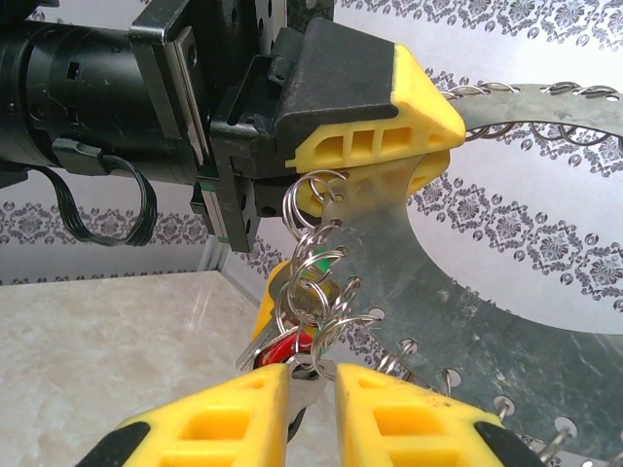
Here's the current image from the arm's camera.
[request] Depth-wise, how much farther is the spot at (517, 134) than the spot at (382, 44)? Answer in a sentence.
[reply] The camera's distance to the spot at (517, 134) is greater than its distance to the spot at (382, 44) by 37.9 centimetres.
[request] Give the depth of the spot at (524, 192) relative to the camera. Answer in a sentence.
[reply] The distance between the lens and the spot at (524, 192) is 50.8 centimetres.
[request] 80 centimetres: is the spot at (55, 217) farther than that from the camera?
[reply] No.
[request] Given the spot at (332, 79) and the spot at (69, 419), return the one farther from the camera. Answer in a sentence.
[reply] Checking the spot at (332, 79) against the spot at (69, 419), the farther from the camera turns out to be the spot at (69, 419).
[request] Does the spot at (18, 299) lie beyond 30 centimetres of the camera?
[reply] Yes.
